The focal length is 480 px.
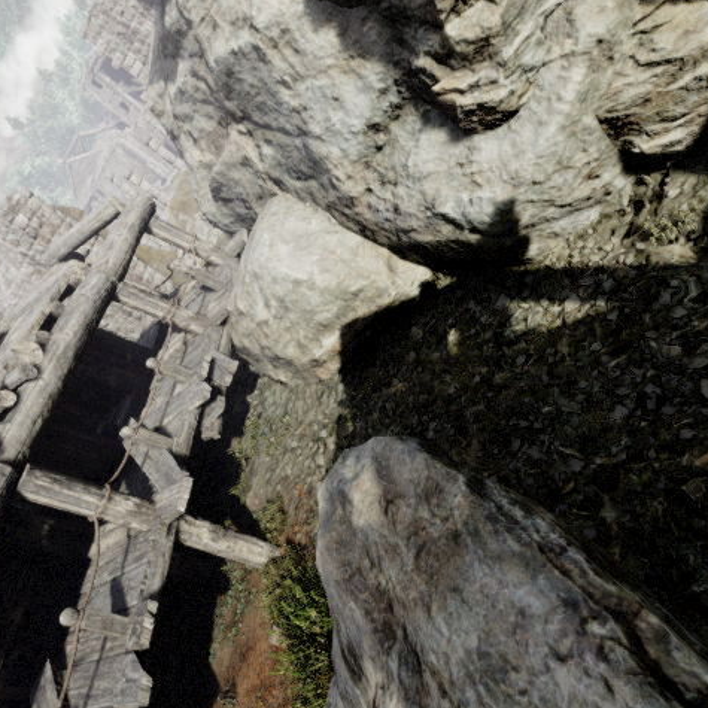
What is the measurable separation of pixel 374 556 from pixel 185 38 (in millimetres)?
9324

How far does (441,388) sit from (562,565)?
460 centimetres

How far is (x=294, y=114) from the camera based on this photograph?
718cm

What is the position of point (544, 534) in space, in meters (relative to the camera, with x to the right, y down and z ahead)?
(0.85, 0.81, 2.20)

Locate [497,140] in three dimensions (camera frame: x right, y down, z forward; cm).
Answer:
(155, -234, 547)

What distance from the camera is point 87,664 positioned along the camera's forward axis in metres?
5.73

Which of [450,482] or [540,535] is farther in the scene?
[450,482]

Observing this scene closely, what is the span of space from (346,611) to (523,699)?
1.30m

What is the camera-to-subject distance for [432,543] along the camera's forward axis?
2.55m

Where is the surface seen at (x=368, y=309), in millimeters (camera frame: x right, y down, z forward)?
(203, -695, 7602)

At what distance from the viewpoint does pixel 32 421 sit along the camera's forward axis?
6218mm

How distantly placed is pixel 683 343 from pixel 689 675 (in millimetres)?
3744

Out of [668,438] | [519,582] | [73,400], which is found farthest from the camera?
[73,400]

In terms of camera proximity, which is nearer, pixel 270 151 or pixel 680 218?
pixel 680 218

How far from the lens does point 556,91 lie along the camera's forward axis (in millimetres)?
5000

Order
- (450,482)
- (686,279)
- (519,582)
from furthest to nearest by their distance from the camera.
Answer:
(686,279) > (450,482) > (519,582)

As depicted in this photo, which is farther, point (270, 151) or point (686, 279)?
point (270, 151)

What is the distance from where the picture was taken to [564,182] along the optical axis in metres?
5.50

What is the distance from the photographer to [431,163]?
6.13m

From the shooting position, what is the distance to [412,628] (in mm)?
2446

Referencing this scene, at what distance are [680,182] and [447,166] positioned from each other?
2411mm

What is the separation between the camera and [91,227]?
33.3 ft

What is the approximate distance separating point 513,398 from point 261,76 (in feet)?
19.5
